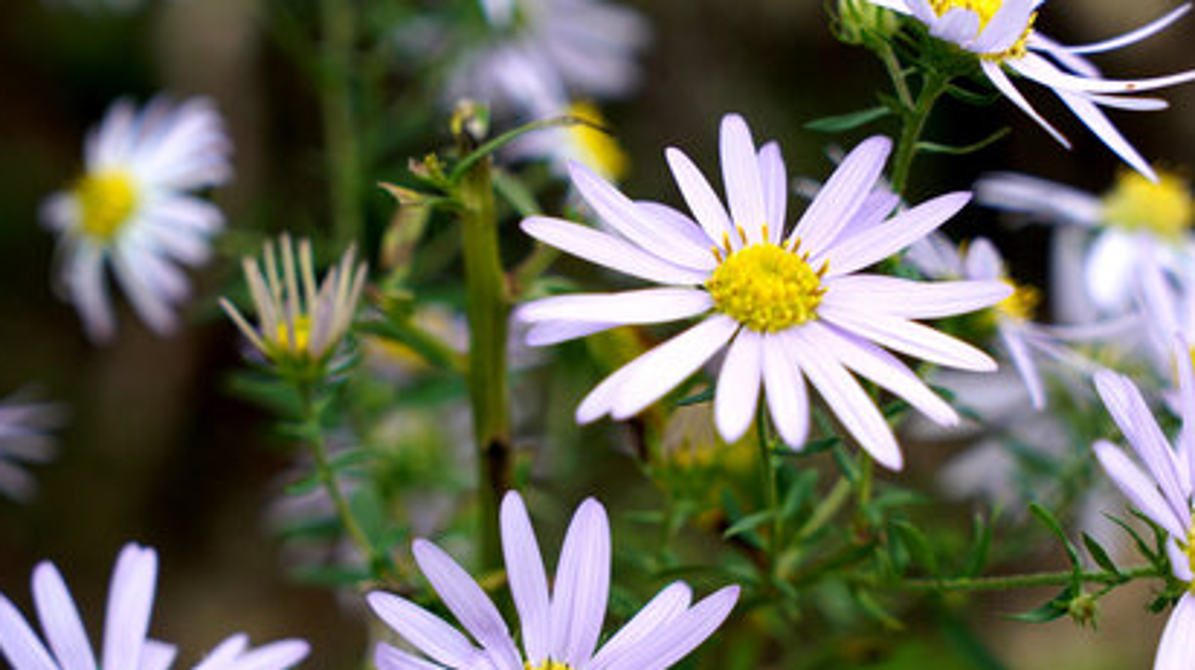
line length the flower center disc at x=767, y=288 to the green stem at x=485, y=352: 3 cm.
the daisy flower at x=767, y=294 length estimate: 3 cm.
